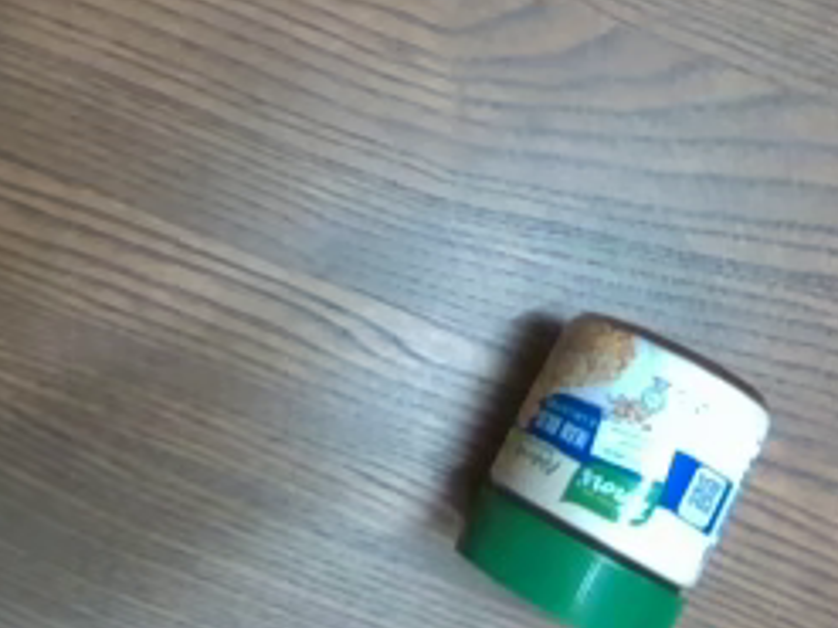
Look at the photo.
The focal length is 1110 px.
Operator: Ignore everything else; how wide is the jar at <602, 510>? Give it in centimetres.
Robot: about 6.2 centimetres
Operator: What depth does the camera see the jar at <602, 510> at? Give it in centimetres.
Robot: about 30.6 centimetres
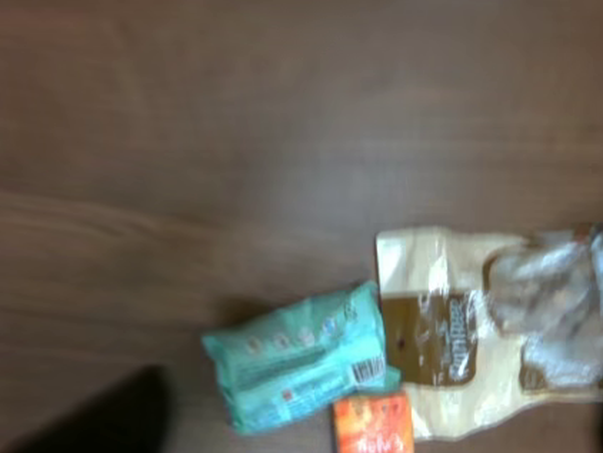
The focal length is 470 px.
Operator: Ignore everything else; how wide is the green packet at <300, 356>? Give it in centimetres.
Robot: about 6.8 centimetres
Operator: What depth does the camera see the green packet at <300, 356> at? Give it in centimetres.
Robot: about 30.1 centimetres
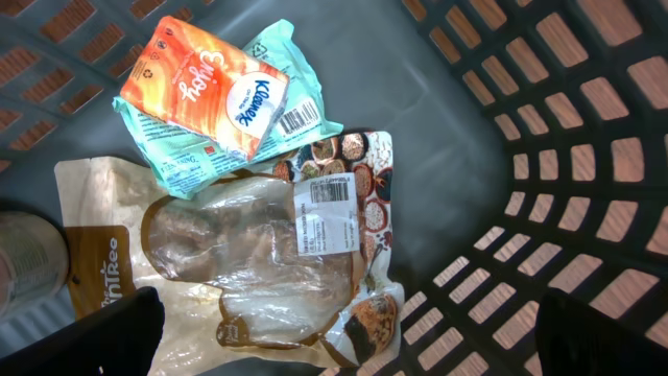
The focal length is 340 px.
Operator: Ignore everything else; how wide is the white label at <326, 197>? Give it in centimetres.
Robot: about 3.8 centimetres
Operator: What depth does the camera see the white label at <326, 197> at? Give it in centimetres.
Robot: about 21.8 centimetres
